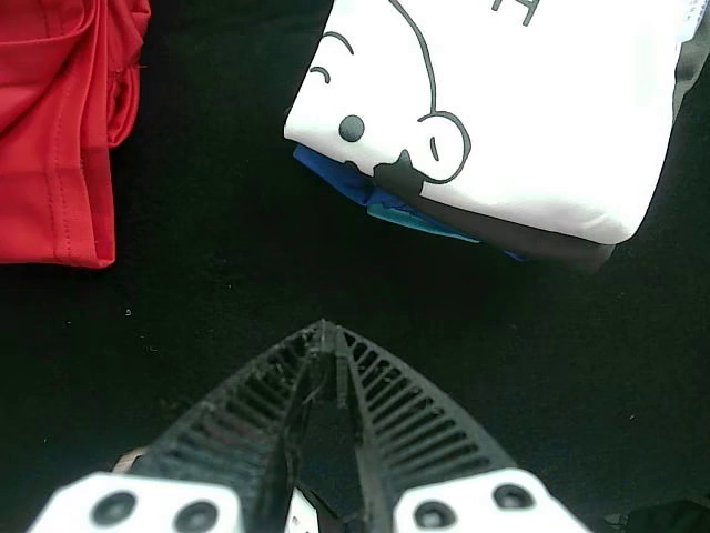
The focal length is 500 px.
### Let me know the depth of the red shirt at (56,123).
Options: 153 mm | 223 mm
223 mm

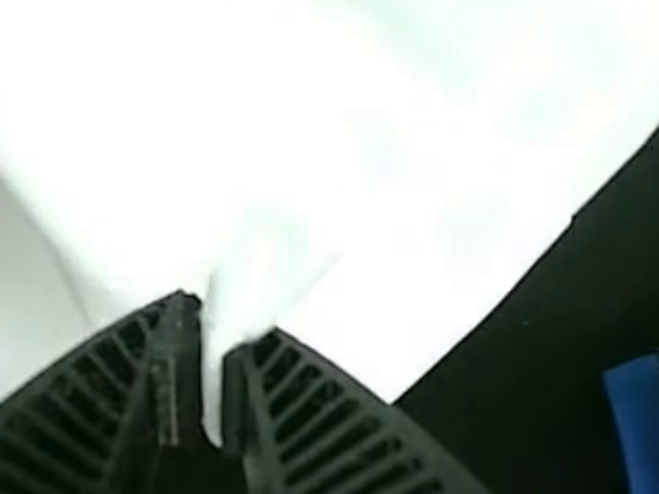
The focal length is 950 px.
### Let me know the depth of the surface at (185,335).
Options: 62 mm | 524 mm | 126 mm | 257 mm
126 mm

